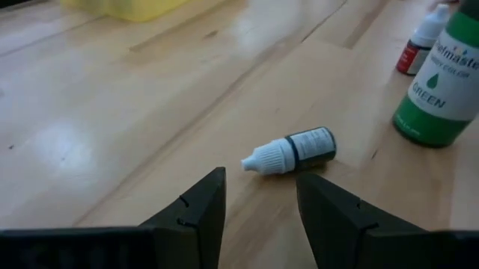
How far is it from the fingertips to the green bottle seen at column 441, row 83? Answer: ~9.8 centimeters
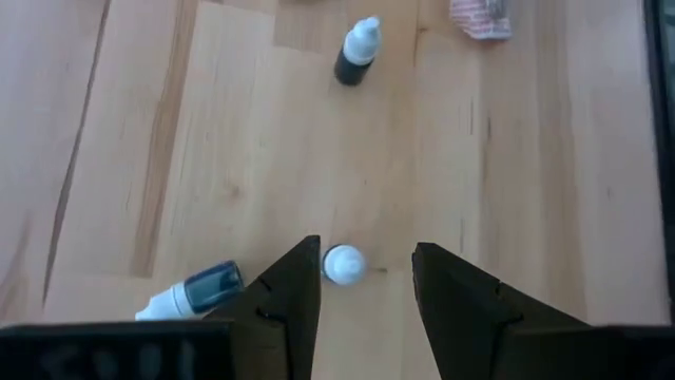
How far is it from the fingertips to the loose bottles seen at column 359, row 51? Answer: ~11.1 centimeters
